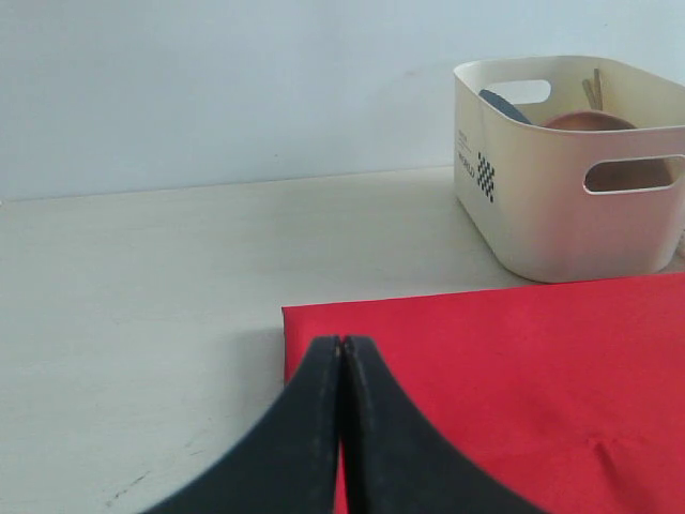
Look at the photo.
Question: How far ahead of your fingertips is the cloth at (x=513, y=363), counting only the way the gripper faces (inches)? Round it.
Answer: 8 in.

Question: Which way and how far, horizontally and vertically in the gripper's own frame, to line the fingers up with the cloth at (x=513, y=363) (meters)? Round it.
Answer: Right 0.12 m / down 0.14 m.

